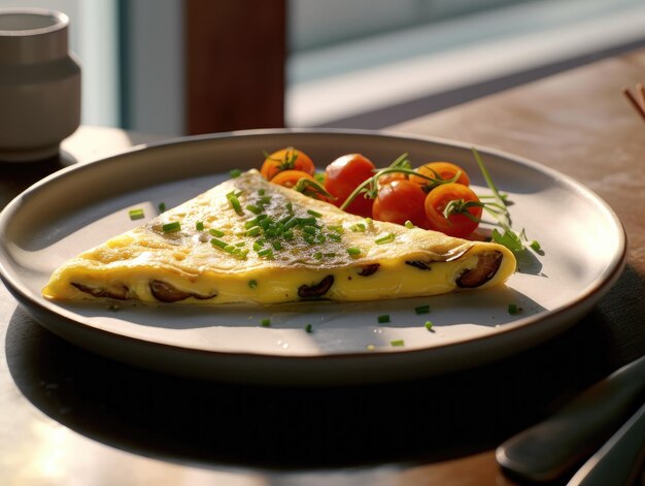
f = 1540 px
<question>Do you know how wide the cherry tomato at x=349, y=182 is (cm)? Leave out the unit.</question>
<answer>2.8</answer>
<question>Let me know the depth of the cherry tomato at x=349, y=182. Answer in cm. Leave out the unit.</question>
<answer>70.5</answer>
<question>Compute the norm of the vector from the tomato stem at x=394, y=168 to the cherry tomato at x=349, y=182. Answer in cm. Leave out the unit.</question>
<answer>2.6</answer>
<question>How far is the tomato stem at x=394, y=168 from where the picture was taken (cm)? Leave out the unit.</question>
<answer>68.8</answer>
